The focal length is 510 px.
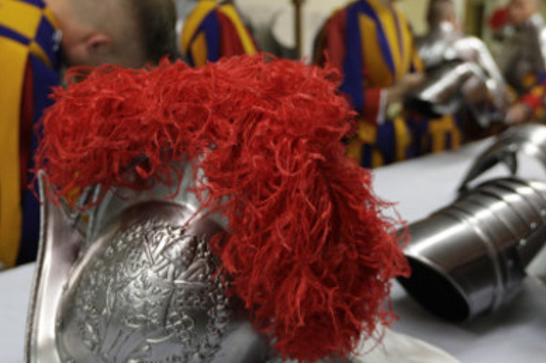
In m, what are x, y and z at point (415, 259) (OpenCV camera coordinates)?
(0.19, 0.10, 0.69)

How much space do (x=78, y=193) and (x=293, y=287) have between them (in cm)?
29

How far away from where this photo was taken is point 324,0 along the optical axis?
4.31m

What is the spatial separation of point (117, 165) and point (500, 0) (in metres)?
7.94

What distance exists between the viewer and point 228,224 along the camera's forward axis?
491 millimetres

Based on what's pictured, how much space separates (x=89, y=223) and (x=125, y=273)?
121 mm

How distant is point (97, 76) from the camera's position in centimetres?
55

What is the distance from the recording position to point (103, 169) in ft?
1.75

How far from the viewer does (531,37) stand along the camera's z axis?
3339 millimetres

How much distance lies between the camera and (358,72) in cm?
198

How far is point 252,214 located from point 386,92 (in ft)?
5.36

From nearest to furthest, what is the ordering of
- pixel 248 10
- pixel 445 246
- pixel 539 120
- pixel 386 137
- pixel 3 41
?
1. pixel 445 246
2. pixel 3 41
3. pixel 386 137
4. pixel 539 120
5. pixel 248 10

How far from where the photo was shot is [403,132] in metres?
2.12

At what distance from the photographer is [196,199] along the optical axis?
511 millimetres

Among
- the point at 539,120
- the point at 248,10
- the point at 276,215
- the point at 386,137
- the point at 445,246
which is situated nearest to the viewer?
the point at 276,215

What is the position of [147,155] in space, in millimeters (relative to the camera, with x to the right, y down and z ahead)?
(-132, -27, 522)

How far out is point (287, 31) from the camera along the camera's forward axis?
367cm

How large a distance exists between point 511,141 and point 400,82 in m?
0.90

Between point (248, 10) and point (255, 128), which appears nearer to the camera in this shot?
point (255, 128)

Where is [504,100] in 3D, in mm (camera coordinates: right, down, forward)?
(956, -337, 2133)

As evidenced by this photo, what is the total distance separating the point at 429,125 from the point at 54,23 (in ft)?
5.51

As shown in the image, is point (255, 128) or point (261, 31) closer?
point (255, 128)

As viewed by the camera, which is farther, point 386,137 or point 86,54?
point 386,137
